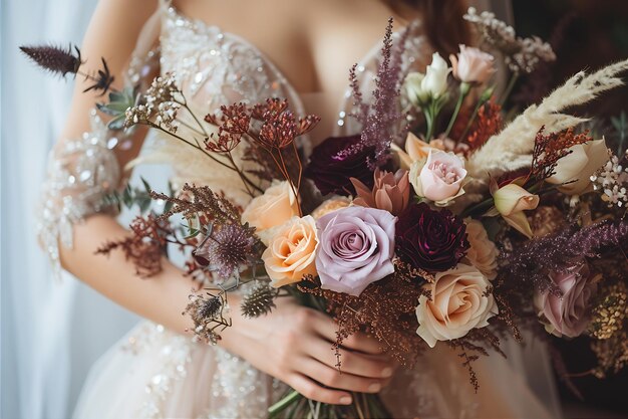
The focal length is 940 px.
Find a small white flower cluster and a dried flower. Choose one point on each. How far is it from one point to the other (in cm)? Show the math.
Small white flower cluster: pixel (511, 42), depth: about 97.5 cm
Dried flower: pixel (383, 105), depth: about 78.2 cm
Offset in the image plane: about 16.9 cm
Depth offset = 97.5 - 78.2 = 19.3 cm
Straight-line distance = sqrt(offset in the image plane^2 + depth offset^2) = sqrt(16.9^2 + 19.3^2) = 25.7 cm
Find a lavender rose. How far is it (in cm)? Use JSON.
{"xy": [354, 248], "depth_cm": 73.7}
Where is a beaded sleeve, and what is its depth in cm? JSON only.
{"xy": [75, 187], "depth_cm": 96.4}
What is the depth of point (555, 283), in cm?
77.8
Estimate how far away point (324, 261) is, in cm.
73.7
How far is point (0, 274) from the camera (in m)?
0.948
